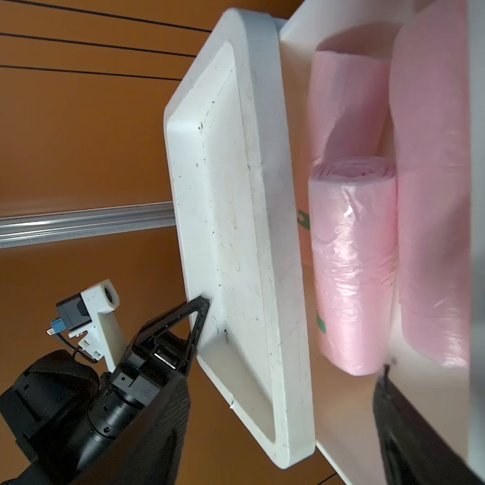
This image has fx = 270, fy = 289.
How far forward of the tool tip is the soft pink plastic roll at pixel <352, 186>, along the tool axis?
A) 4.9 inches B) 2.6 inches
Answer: B
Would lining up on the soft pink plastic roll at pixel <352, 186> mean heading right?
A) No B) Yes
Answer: B
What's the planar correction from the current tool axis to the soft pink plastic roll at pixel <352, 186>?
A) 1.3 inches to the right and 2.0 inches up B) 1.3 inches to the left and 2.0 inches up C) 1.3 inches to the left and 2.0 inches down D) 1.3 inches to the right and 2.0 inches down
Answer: A
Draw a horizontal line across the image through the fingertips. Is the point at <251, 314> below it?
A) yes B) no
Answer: B
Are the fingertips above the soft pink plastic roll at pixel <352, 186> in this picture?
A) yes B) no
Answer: B
